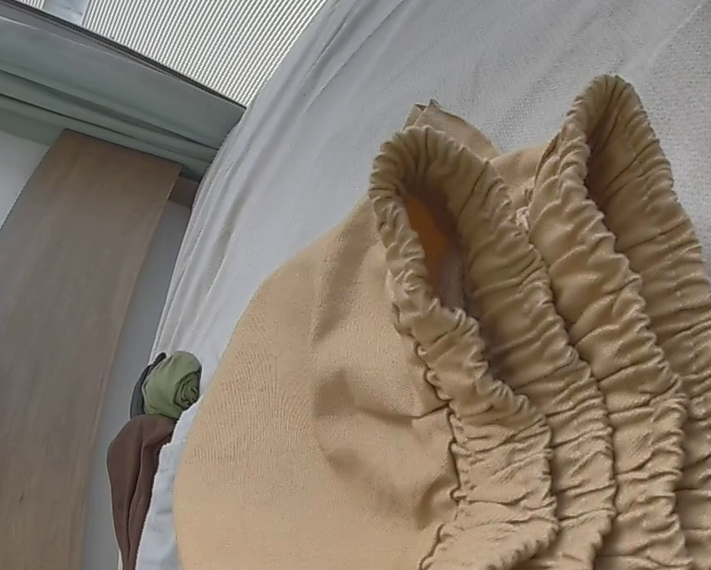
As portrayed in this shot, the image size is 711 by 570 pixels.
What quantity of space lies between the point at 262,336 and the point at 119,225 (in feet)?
3.92

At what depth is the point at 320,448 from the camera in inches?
5.89

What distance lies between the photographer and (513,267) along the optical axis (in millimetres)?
82

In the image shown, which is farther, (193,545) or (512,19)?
(512,19)

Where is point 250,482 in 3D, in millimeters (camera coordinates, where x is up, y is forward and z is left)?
(-73, 160, 43)

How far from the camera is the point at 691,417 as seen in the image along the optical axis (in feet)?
0.18

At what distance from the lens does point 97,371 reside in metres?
0.98

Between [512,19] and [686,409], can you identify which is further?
[512,19]

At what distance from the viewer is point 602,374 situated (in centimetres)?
7.0

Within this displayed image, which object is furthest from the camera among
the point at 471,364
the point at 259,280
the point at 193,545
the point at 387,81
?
the point at 259,280

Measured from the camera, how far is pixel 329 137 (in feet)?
1.23

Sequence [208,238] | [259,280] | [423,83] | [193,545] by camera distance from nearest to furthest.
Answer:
1. [193,545]
2. [423,83]
3. [259,280]
4. [208,238]

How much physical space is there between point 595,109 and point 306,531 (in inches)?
5.63

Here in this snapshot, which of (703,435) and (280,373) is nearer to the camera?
(703,435)

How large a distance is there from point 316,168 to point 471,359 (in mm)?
315

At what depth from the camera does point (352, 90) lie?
1.247ft

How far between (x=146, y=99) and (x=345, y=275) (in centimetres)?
130.6

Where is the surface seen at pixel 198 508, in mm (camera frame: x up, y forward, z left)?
(-84, 160, 66)

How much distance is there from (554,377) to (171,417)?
0.50m

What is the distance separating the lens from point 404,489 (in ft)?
0.34

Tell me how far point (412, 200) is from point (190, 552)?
14.4cm

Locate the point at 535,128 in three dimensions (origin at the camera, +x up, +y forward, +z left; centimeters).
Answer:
(6.0, 15.1, -6.3)

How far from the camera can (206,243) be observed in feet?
2.54
